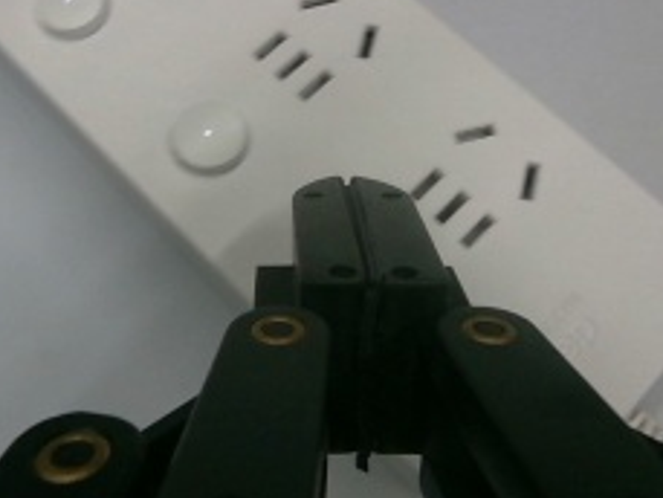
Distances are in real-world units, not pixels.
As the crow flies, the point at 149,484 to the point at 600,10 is 16.3 cm.
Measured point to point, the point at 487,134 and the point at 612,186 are 2.5 cm apart.
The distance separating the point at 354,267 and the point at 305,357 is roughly 1.7 cm.
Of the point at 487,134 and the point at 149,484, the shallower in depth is the point at 149,484.
